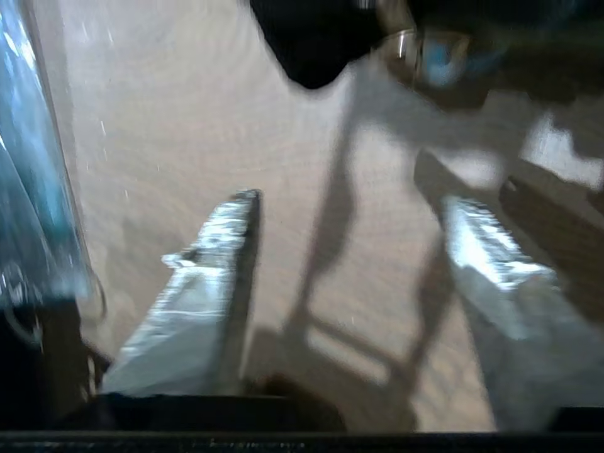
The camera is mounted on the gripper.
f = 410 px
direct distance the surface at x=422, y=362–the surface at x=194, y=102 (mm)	262
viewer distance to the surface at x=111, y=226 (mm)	441
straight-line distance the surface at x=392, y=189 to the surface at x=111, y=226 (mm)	319
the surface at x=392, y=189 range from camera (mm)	259
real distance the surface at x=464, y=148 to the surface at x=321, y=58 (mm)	117
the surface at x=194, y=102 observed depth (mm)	324
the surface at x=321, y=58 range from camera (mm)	149
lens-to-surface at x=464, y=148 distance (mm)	228
